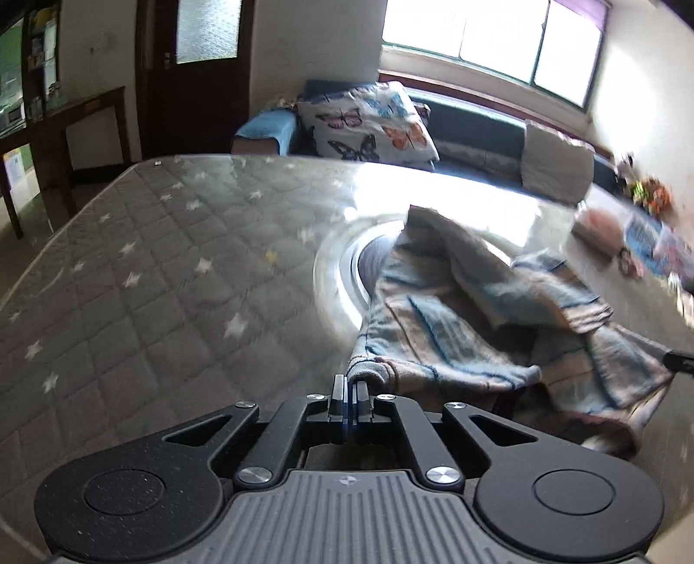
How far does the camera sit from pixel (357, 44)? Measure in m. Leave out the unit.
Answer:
1.447
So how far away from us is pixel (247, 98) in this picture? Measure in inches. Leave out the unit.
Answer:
65.4
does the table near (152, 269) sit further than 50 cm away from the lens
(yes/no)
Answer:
No.
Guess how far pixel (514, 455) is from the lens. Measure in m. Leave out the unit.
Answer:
0.062
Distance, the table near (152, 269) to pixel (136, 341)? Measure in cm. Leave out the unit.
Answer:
10.9
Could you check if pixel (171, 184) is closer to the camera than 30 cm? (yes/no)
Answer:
No.
